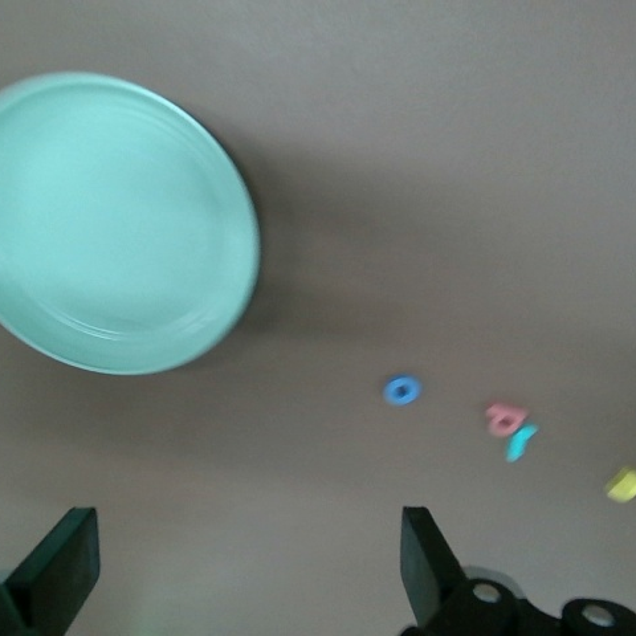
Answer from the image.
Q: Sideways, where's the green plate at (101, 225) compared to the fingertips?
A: Left by 11.4 centimeters
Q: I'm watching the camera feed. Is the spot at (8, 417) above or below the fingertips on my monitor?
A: Above
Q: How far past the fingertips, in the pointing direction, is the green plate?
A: 19.4 centimeters
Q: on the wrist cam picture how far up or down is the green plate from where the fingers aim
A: Up by 11.2 centimeters
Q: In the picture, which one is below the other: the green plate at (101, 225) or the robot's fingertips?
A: The robot's fingertips
